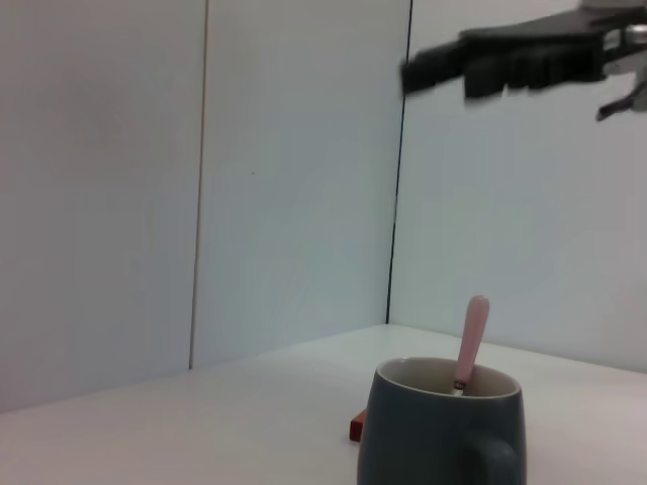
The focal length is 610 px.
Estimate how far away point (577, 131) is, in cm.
80.3
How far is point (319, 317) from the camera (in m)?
0.819
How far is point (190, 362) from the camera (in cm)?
64.2
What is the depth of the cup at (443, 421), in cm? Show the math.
True size ≈ 8.1 cm
Endpoints: (365, 421), (524, 421)
Apparent size = 524 − 365 = 159 px
Depth = focal length × true size ÷ apparent size = 610 × 8.1 ÷ 159 = 31.1 cm
